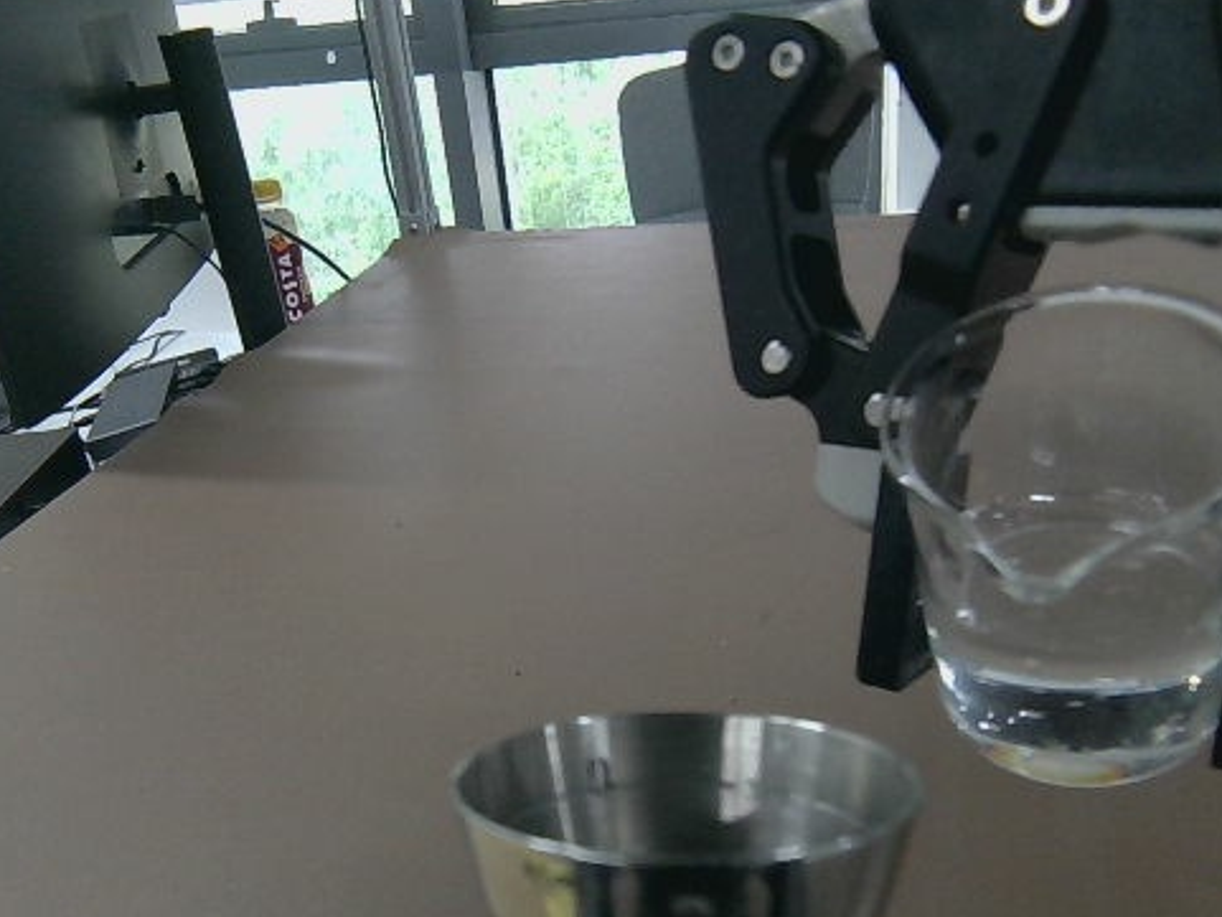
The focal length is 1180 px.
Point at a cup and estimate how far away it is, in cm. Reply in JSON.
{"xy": [1081, 440], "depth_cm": 15.2}
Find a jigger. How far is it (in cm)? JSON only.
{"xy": [684, 867], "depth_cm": 9.7}
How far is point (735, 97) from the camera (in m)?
0.176
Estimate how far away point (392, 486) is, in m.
0.693
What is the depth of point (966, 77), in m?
0.159
